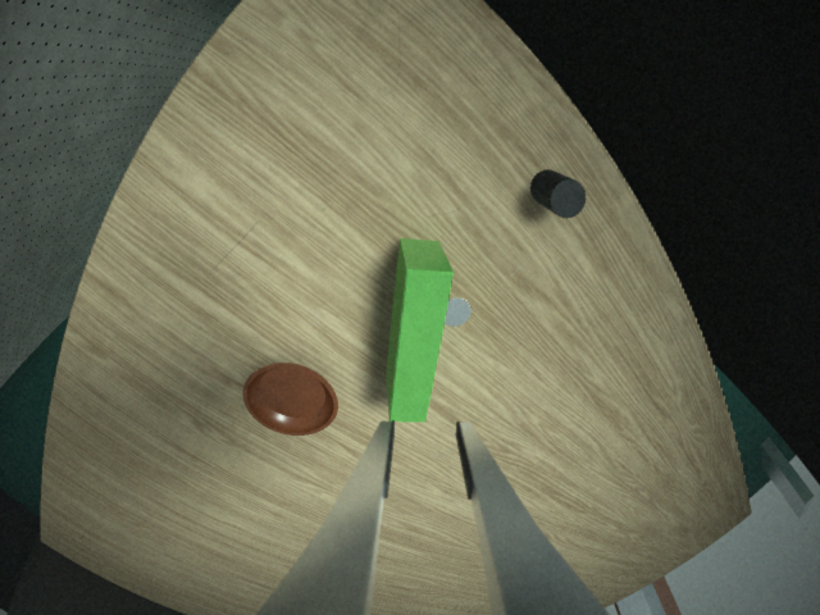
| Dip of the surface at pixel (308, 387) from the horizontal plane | 0 deg |
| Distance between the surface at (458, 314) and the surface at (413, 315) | 7 centimeters |
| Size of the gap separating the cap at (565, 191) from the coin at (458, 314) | 8 centimeters |
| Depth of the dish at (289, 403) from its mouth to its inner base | 1 centimeter |
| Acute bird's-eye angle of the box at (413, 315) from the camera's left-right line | 84 deg |
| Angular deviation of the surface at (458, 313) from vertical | 90 deg |
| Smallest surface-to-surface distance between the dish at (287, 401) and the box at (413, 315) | 4 centimeters |
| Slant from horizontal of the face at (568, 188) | 0 deg |
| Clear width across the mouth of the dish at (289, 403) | 7 centimeters |
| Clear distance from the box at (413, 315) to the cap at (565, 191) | 7 centimeters |
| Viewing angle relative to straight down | 30 deg |
